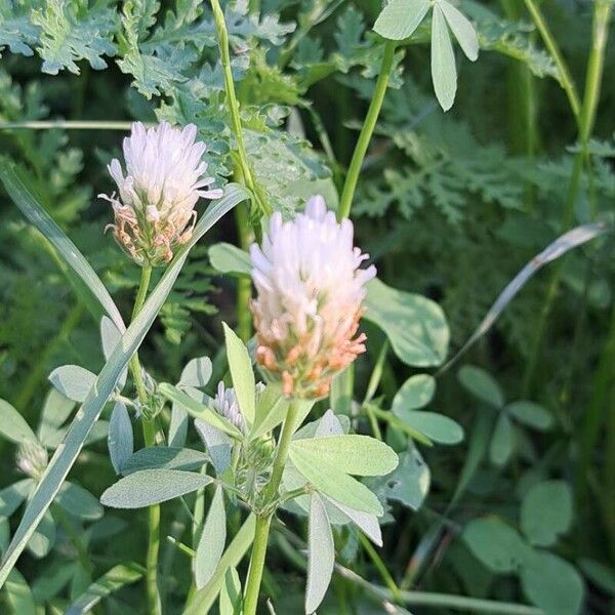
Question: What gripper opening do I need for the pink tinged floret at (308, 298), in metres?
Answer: about 0.013 m

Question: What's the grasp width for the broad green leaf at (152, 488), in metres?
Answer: about 0.005 m

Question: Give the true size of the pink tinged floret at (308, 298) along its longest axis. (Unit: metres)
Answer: about 0.024 m

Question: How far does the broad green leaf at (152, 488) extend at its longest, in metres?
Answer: about 0.015 m

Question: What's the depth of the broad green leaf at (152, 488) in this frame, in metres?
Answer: about 0.219 m

